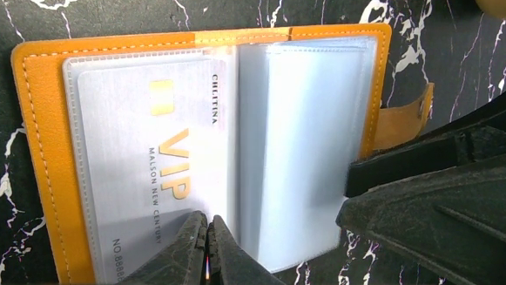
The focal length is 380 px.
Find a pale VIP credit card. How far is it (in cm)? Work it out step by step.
Location: (152, 146)
Endpoints: (80, 178), (228, 163)
Apparent size = sqrt((228 - 80)**2 + (178 - 163)**2) = 149 px
Physical size ~ 5.5 cm
Depth = focal length * physical size / apparent size = 380 * 5.5 / 149 = 14.0 cm
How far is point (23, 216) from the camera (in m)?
0.12
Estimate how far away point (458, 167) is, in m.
0.14
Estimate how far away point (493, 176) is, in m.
0.13
